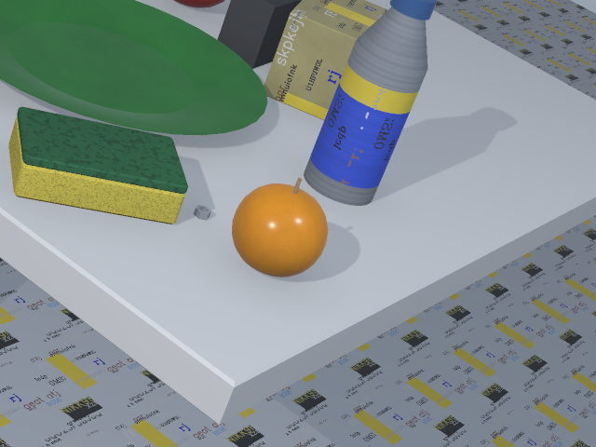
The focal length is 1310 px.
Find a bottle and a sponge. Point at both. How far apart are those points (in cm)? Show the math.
Bottle: at (371, 104), depth ≈ 91.2 cm
Sponge: at (96, 167), depth ≈ 80.0 cm
Offset in the image plane ≈ 18.0 cm
Depth offset = 91.2 - 80.0 = 11.2 cm
Straight-line distance = sqrt(offset in the image plane^2 + depth offset^2) = sqrt(18.0^2 + 11.2^2) = 21.2 cm
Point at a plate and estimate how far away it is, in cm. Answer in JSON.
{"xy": [127, 66], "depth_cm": 101.8}
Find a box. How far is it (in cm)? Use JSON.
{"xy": [317, 51], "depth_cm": 105.0}
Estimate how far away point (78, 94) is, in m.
0.944
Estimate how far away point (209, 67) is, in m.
1.057
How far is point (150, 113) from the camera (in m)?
0.958
